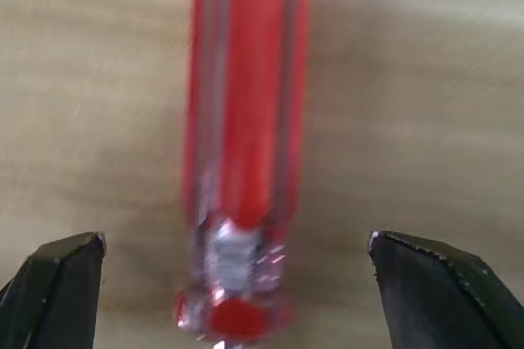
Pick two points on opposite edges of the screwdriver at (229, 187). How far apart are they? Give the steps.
Physical size ≈ 2.3 cm
Edge pixels: (183, 185), (297, 191)
Size in pixels = √((297 - 183)² + (191 - 185)²) = 114 px
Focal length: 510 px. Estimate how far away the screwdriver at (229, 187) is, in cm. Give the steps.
Distance = focal length × physical size / size in pixels = 510 × 2.3 / 114 = 10.3 cm
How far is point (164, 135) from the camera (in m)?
0.113
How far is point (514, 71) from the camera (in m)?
0.115
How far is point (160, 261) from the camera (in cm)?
11.4
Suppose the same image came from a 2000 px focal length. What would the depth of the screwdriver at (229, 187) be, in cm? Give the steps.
Distance = focal length × physical size / size in pixels = 2000 × 2.3 / 114 = 40.4 cm
